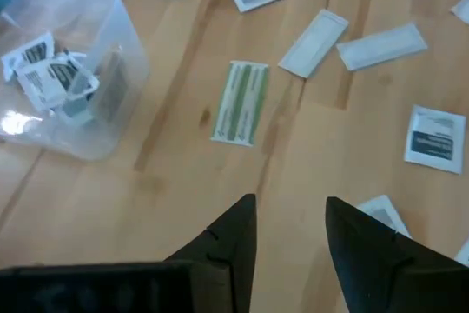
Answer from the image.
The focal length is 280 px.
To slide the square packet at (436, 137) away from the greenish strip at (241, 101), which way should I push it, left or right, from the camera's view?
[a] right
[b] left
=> [a] right
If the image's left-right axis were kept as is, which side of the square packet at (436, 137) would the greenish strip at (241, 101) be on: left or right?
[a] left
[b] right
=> [a] left
